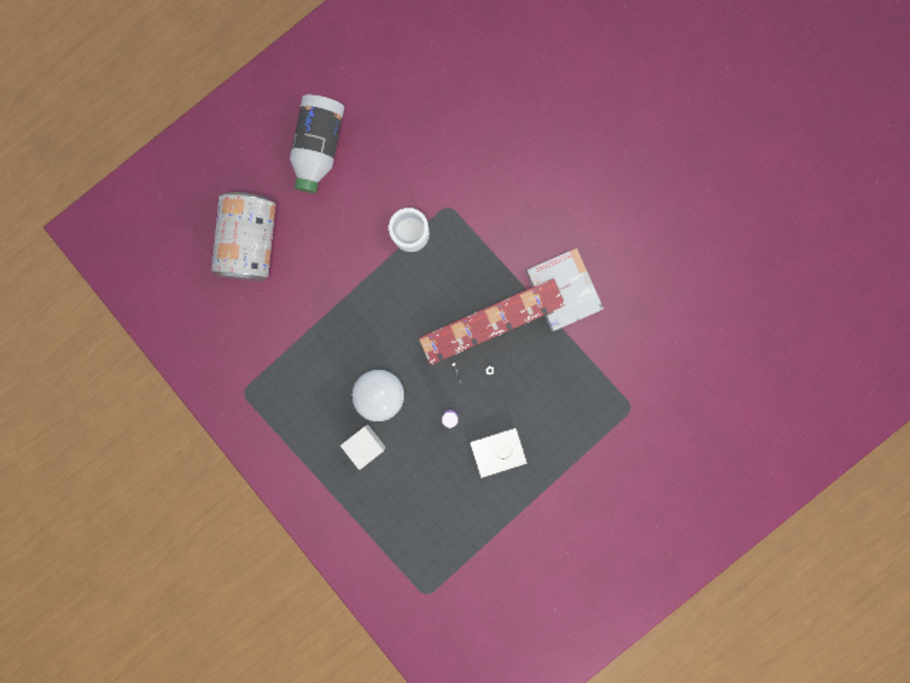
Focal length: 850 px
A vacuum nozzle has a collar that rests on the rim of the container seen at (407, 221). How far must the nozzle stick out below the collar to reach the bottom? 52 millimetres
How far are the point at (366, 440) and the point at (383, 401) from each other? 64 millimetres
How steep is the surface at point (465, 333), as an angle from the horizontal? 10 deg
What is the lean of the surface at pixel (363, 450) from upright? 90 deg
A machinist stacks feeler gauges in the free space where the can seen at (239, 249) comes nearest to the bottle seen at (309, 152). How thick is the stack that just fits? 33 millimetres
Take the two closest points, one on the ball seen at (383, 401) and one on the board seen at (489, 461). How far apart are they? 107 millimetres
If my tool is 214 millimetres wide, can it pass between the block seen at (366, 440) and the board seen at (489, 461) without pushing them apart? no
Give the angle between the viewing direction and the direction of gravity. 1 deg
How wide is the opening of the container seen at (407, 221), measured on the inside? 43 millimetres
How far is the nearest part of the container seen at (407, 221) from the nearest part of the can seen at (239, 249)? 158 millimetres
